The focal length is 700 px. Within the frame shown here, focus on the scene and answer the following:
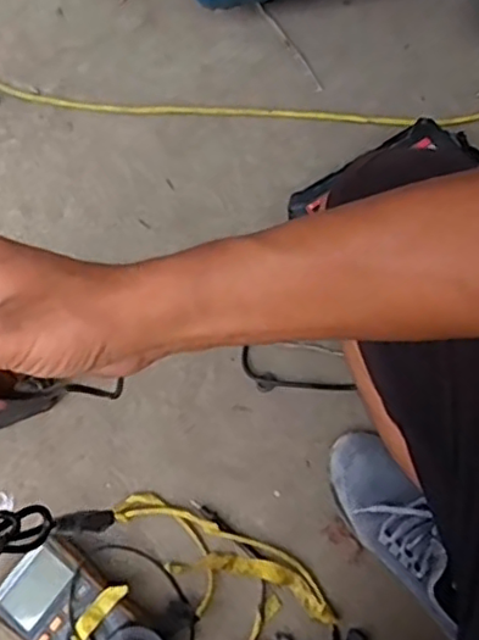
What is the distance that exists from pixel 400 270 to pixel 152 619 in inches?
19.64

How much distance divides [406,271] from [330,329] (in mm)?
49

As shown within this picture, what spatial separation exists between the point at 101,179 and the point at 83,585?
17.87 inches

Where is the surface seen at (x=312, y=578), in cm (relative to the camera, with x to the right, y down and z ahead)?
(7.1, 24.8, 70.9)

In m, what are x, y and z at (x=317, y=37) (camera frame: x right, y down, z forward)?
(0.100, -0.363, 0.867)

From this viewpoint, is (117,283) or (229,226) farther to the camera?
(229,226)

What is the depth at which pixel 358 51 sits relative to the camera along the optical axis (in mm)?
854

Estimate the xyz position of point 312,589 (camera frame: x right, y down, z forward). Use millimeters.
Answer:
(71, 256, 705)

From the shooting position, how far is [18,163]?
87.4 centimetres

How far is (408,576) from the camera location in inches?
25.45

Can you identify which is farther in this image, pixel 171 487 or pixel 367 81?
pixel 367 81

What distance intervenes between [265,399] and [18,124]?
47.1 cm

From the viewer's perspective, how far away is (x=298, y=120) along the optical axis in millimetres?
855

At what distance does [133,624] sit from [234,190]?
0.478 meters

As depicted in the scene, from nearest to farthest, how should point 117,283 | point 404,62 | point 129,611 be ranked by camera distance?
1. point 117,283
2. point 129,611
3. point 404,62

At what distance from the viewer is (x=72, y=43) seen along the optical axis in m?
0.904

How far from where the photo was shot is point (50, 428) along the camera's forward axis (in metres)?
0.777

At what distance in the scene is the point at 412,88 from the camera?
2.742 ft

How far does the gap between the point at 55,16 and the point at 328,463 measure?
0.679 meters

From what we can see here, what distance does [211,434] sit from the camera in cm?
77.2

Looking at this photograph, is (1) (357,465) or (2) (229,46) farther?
(2) (229,46)

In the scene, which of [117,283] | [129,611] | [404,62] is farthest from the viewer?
[404,62]

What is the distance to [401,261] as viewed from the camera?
1.093 ft
